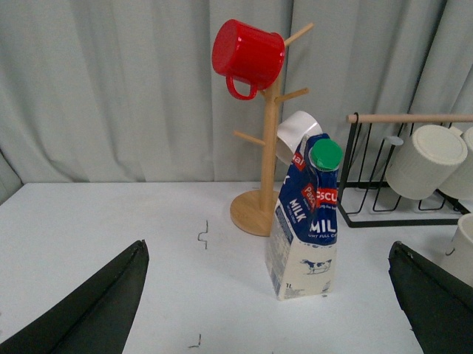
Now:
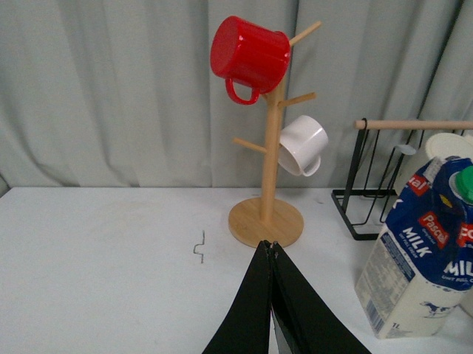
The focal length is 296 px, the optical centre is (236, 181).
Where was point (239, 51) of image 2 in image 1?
[238, 51]
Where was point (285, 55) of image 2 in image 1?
[280, 54]
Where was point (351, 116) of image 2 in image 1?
[344, 112]
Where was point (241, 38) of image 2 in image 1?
[239, 39]
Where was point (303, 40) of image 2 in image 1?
[297, 40]
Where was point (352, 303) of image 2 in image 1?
[345, 283]
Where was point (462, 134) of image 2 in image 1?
[449, 126]
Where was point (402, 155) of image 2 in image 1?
[392, 146]
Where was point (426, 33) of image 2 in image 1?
[412, 33]
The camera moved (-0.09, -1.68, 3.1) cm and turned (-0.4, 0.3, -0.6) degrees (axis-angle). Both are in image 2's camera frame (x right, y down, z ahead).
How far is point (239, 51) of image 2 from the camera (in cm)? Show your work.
Match in image 1: (238, 51)
Lens distortion: small
Without the rotation = (238, 51) rotated by (0.4, -0.3, 0.6) degrees = (238, 49)
Shift in y = 49 - 51 = -2 px, too small to triangulate
Estimated depth: about 30.7 cm
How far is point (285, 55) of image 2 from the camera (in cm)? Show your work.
Match in image 1: (280, 54)
Lens distortion: small
Without the rotation = (280, 54) rotated by (0.4, -0.3, 0.6) degrees = (280, 52)
Shift in x = 280 - 285 = -5 px, too small to triangulate
Estimated depth: about 33.0 cm
